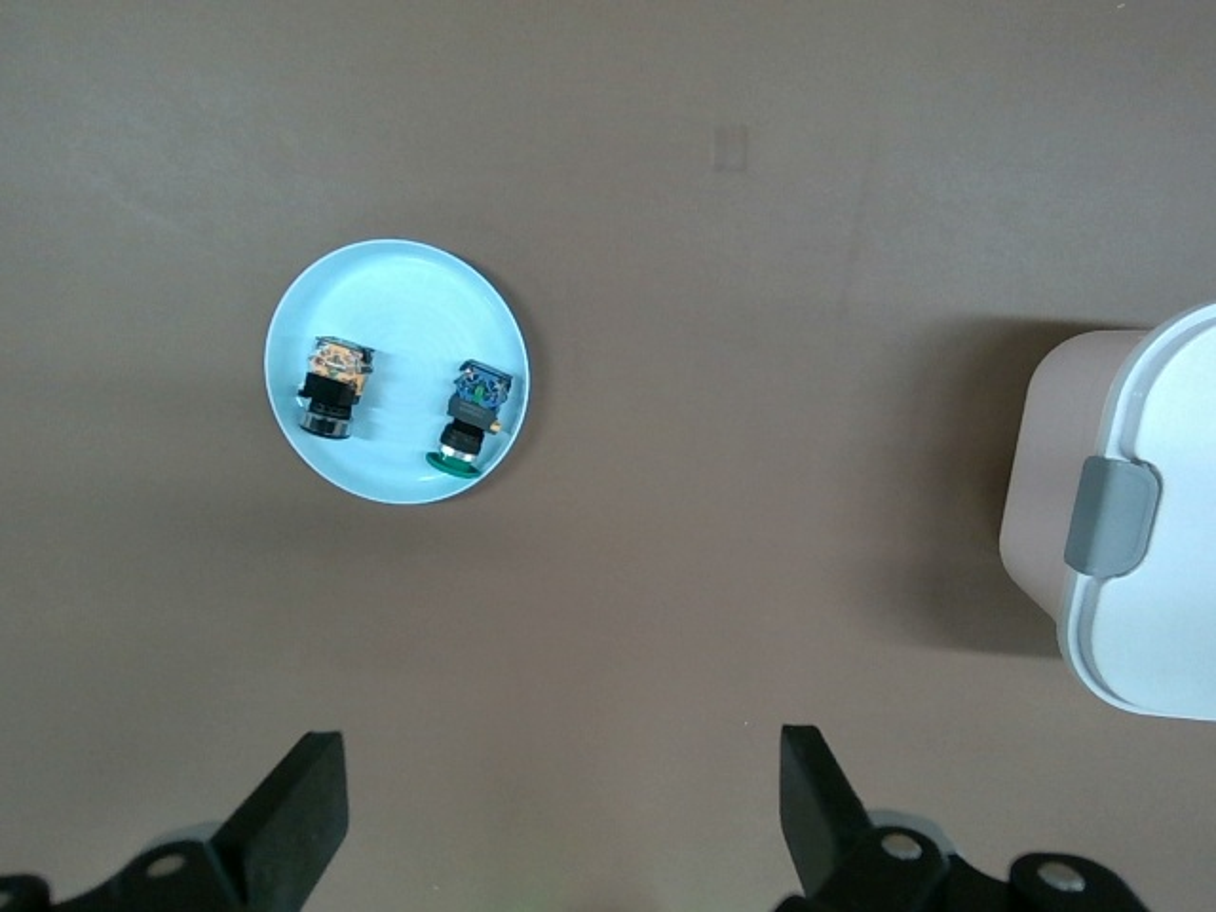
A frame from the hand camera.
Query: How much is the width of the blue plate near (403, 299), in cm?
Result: 18.4 cm
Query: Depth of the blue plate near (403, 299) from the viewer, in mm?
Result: 515 mm
